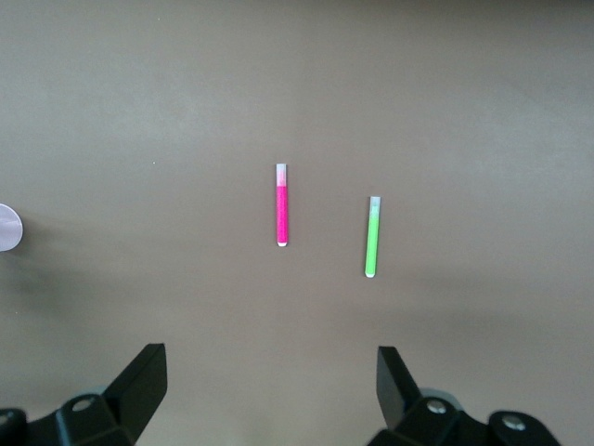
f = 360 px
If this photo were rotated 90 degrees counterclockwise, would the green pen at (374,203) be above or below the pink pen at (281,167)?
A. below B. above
B.

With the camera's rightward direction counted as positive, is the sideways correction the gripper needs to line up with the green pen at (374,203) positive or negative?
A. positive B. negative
A.

